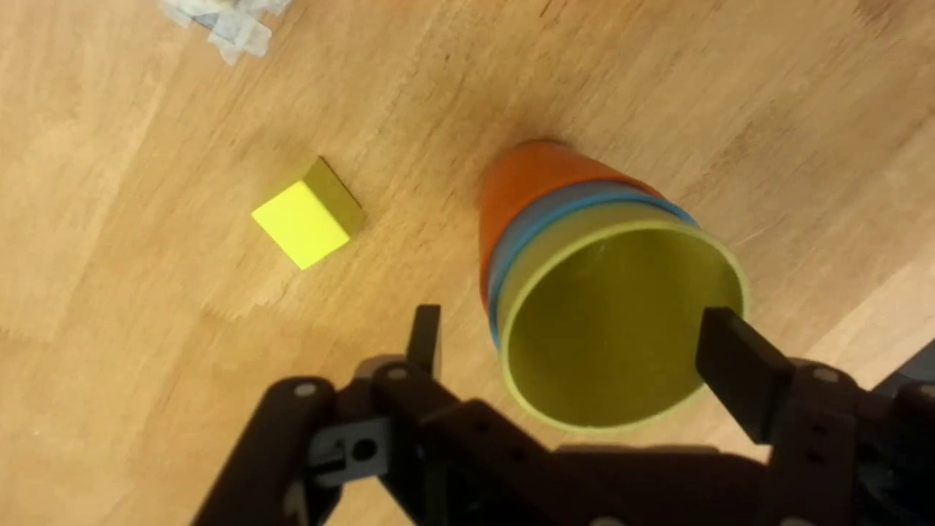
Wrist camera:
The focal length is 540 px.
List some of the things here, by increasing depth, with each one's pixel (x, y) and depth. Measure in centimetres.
1. blue cup: [546, 210], 17.6 cm
2. orange cup: [529, 172], 21.5 cm
3. yellow cup: [600, 314], 22.8 cm
4. yellow cube: [316, 215], 23.2 cm

